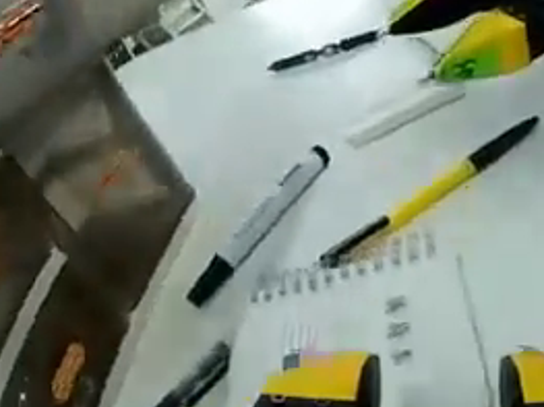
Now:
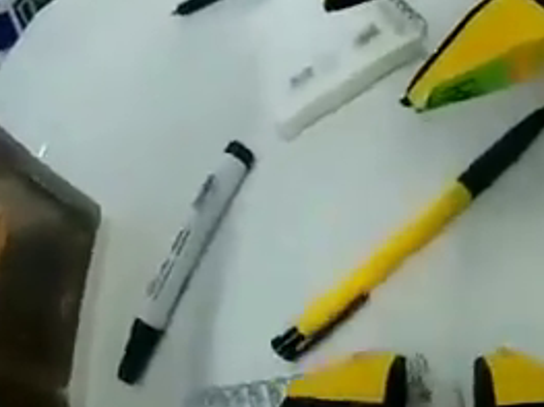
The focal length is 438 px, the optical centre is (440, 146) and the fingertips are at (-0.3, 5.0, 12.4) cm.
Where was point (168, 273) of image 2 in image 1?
[252, 224]
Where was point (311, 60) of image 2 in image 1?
[378, 99]
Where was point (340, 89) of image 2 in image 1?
[400, 115]
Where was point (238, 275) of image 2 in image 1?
[308, 229]
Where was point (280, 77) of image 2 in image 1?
[353, 108]
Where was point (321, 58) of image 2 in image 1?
[387, 98]
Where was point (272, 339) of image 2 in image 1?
[327, 261]
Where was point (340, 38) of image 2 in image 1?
[404, 84]
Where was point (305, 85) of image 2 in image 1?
[373, 113]
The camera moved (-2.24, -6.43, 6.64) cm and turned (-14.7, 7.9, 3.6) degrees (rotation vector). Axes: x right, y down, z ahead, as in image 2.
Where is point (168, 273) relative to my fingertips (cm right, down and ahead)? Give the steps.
Same point in image 1: (252, 224)
Lens distortion: too large to triangulate
Estimated depth ≈ 16.5 cm
Right of the camera ≈ -12.4 cm
Down from the camera ≈ 5.8 cm
From the fingertips = (right, down, depth) - fingertips = (-12.4, 5.8, 16.5) - (-0.3, 5.0, 12.4) = (-12.1, 0.8, 4.1) cm
Between the fingers? no
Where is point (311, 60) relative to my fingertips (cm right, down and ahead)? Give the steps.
Same point in image 1: (378, 99)
Lens distortion: small
Corrected for the turn = (378, 99) rotated by (14.7, -7.9, -3.6) degrees = (301, -18)
Parallax in y = -18 - 60 = -78 px
Pixels from centre = -18 - 146 = -164 px
Depth = (focal length · move down - pixels from centre · move ahead) / parallax = (438 · (-6.43) - (-164) · 6.64) / (-78) = (-2816.34 - (-1088.96)) / (-78) = -1727.38 / (-78) = 22.1 cm
Right of the camera ≈ -6.9 cm
Down from the camera ≈ -4.6 cm
From the fingertips = (right, down, depth) - fingertips = (-6.9, -4.6, 22.1) - (-0.3, 5.0, 12.4) = (-6.6, -9.6, 9.7) cm
Between the fingers? no
